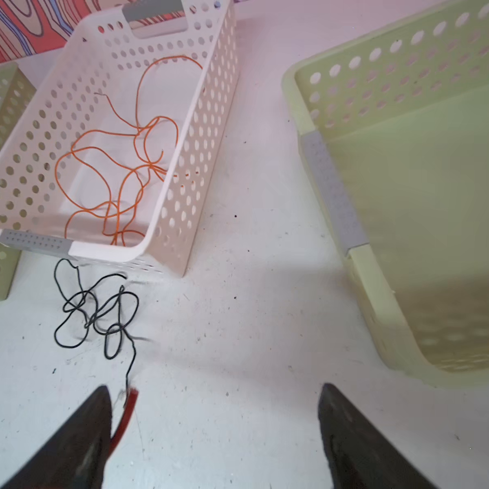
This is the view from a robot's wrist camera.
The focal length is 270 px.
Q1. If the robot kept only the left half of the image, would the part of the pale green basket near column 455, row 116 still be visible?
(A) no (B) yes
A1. A

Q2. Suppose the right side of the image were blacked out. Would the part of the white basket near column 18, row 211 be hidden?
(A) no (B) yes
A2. A

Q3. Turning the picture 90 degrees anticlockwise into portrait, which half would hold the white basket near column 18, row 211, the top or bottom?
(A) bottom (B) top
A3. A

